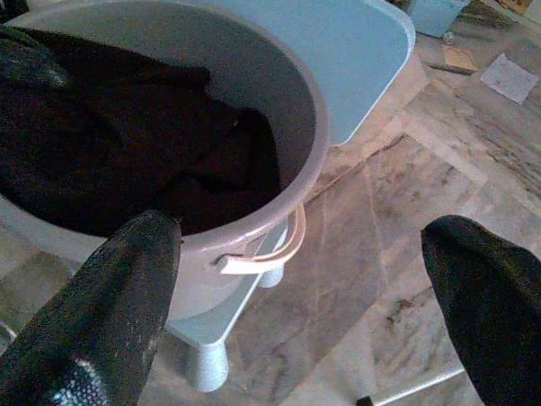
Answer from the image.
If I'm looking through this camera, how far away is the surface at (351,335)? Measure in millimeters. 833 mm
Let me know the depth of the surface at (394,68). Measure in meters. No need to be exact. 0.41 m
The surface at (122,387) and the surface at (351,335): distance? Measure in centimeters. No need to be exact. 84 cm
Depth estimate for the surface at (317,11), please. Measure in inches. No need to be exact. 16 in
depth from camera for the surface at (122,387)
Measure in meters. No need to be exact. 0.07 m
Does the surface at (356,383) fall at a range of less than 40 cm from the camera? no
